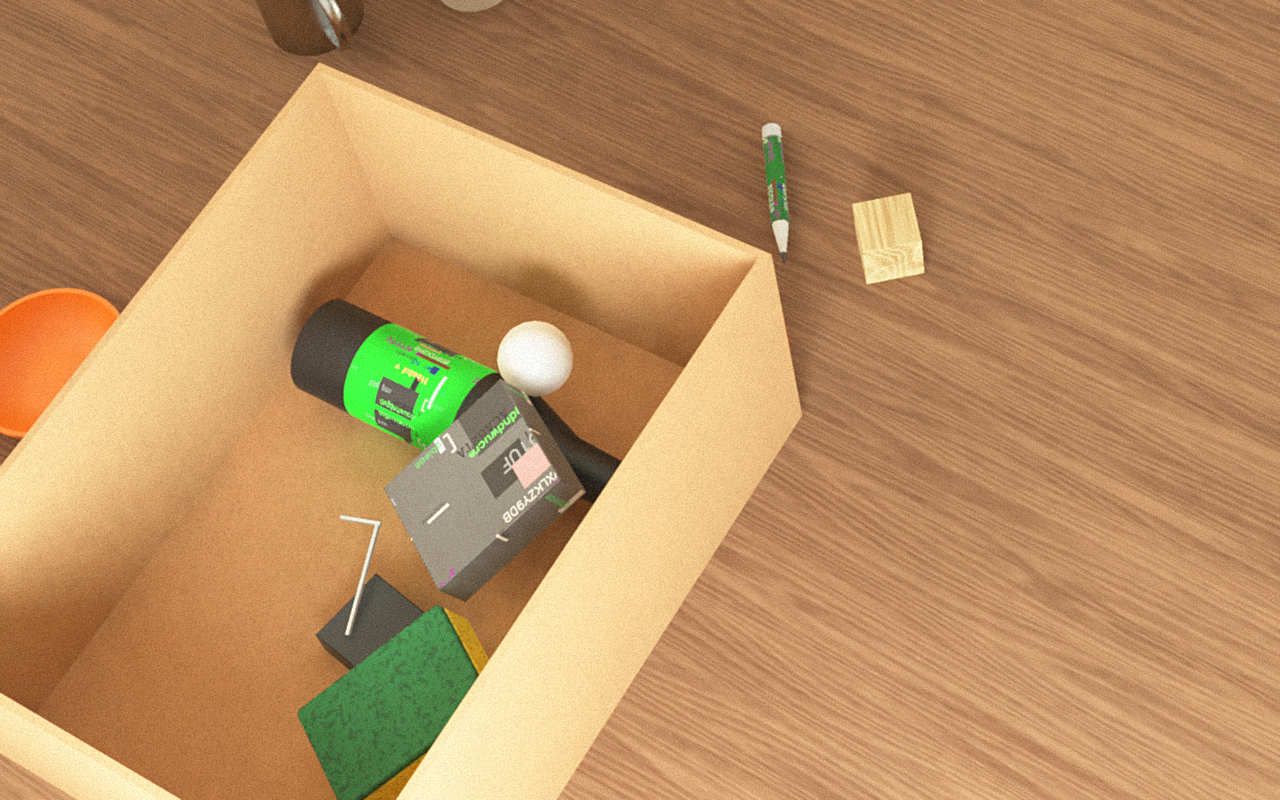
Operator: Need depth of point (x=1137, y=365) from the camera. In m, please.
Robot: 1.36 metres
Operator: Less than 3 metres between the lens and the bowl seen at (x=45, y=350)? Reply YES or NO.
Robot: YES
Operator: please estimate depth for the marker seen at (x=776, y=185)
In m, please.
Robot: 1.45 metres
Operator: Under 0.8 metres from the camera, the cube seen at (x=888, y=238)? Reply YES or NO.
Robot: NO
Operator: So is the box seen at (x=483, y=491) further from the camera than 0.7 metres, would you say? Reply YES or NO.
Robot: YES
